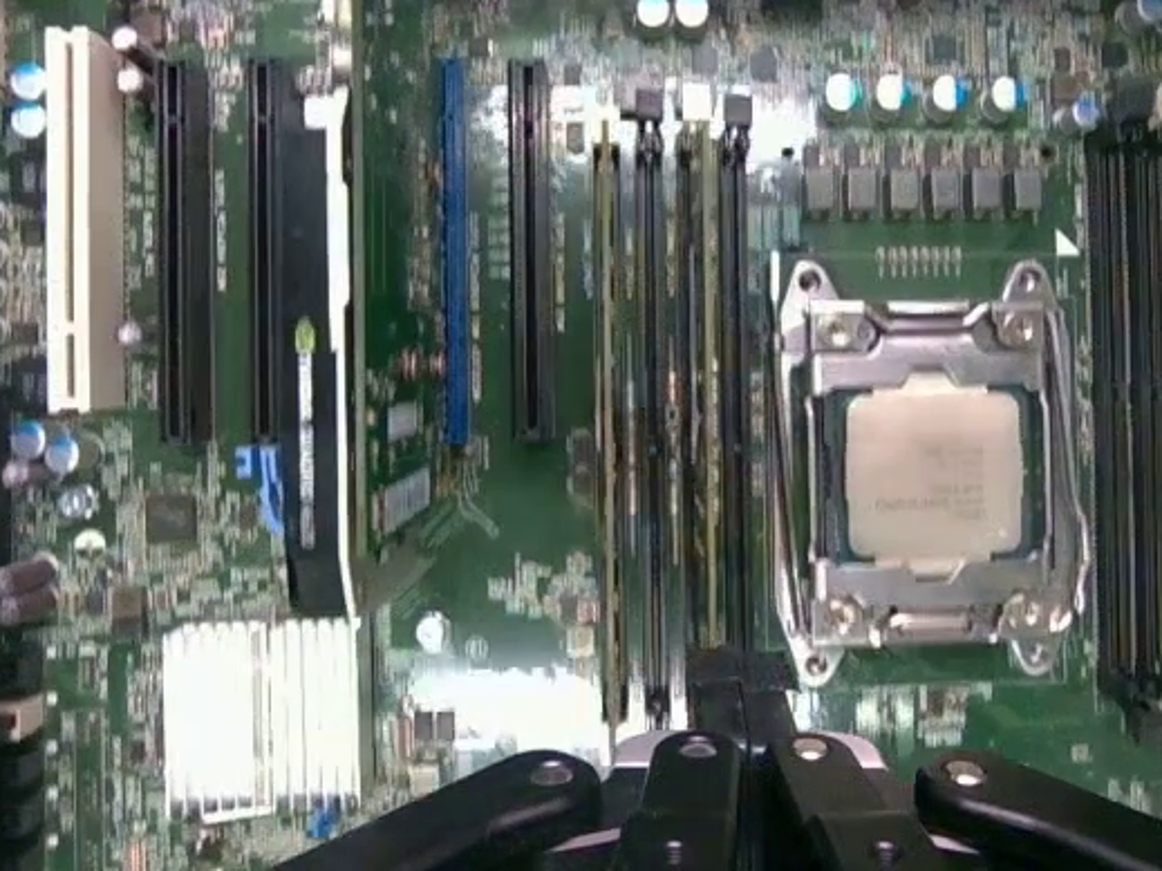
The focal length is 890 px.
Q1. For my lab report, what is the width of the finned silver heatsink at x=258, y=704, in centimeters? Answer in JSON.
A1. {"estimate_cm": 4.3}

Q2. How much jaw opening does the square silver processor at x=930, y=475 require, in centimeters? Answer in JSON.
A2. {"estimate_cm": 4.4}

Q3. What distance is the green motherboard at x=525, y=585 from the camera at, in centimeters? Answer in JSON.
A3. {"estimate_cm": 21.4}

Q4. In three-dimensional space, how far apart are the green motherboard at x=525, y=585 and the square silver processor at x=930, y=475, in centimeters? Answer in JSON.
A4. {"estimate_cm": 10.1}

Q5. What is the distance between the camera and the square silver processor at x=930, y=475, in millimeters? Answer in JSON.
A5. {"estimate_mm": 213}

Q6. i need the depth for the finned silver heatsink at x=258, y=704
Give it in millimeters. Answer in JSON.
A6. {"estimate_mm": 201}

